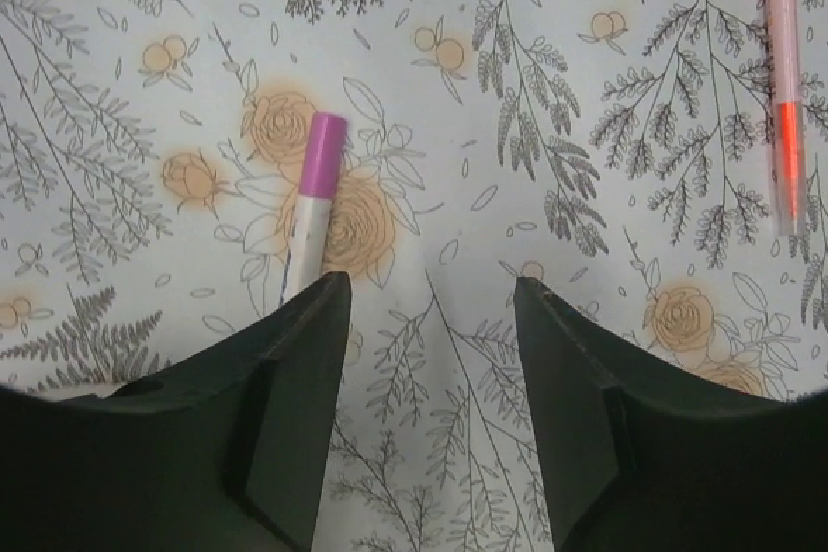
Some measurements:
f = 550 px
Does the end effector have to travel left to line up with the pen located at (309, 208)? Yep
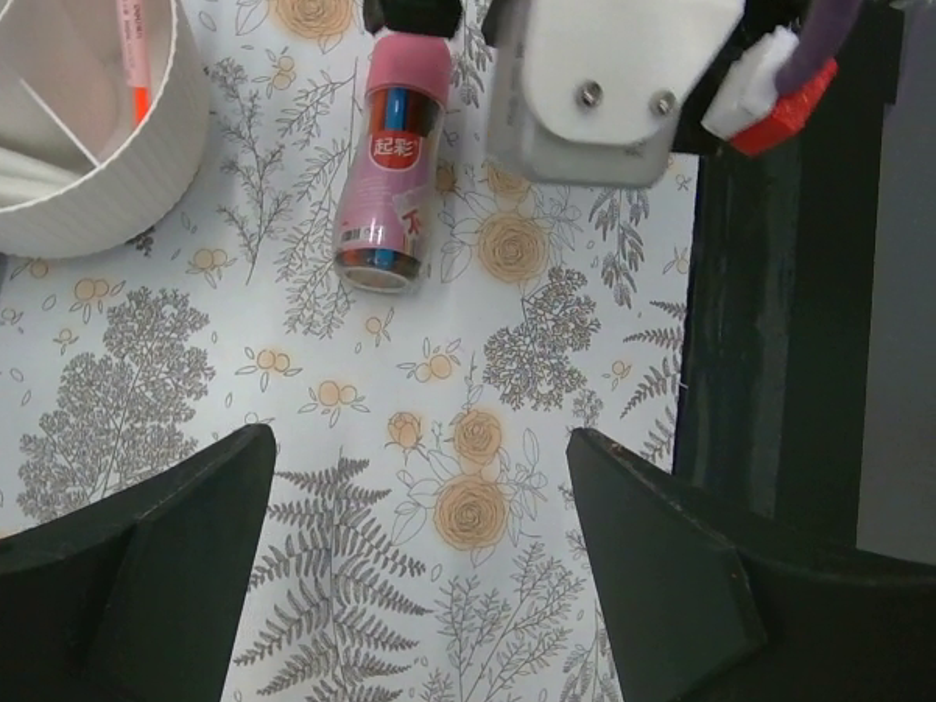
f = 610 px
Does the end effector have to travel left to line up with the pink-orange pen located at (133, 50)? Yep
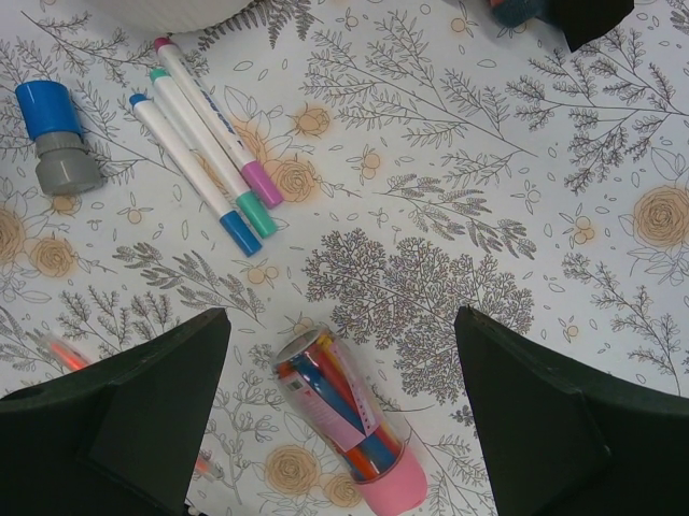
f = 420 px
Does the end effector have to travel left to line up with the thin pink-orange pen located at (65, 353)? Yep
